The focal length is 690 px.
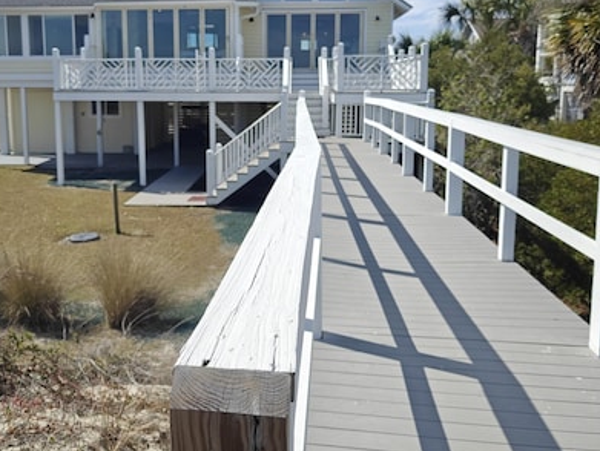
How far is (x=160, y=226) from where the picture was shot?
1496cm

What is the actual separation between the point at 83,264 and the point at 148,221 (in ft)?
13.5

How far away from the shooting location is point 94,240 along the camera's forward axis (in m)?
13.3

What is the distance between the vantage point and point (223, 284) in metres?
1.61

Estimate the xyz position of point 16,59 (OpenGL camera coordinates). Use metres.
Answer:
(-9.93, 5.82, -23.10)

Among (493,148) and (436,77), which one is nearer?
(493,148)

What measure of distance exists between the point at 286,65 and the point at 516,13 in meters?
21.8

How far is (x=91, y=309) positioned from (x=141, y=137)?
1155 centimetres

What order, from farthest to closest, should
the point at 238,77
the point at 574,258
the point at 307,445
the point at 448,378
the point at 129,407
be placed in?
the point at 238,77, the point at 574,258, the point at 129,407, the point at 448,378, the point at 307,445

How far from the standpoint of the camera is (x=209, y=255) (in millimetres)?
12688

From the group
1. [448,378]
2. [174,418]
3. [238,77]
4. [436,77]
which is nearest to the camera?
[174,418]

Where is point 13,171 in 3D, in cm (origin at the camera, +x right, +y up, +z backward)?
(-964, 182, -2235)

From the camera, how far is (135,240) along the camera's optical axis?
44.1 ft

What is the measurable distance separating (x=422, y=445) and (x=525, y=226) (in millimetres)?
10407

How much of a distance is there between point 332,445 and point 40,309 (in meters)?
6.60

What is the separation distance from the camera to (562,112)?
26372mm

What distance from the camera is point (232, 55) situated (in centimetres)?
2330

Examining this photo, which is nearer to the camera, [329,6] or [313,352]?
[313,352]

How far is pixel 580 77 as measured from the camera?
14.1 m

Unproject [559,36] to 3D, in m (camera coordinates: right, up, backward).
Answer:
(5.23, 3.85, -14.23)

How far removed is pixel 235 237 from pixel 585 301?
6.69 m

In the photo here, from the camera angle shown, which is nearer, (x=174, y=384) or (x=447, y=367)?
(x=174, y=384)

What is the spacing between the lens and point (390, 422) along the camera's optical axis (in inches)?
124
